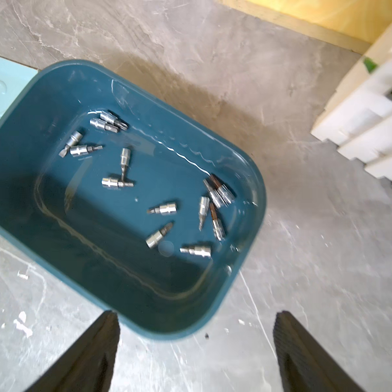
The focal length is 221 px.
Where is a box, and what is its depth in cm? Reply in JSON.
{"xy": [15, 190], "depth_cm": 23.9}
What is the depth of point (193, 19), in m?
0.297
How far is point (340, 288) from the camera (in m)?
0.239
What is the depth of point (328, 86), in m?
0.279
